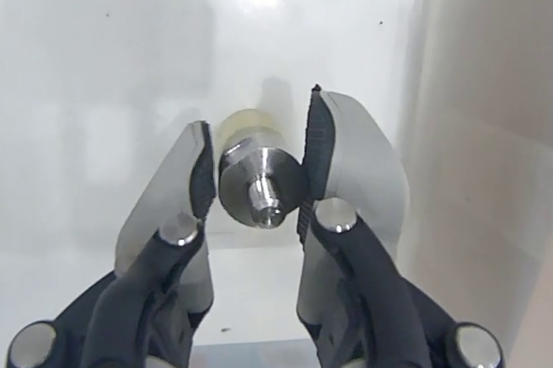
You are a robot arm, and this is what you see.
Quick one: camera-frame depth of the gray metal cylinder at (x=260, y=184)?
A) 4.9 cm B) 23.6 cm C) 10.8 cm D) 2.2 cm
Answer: C
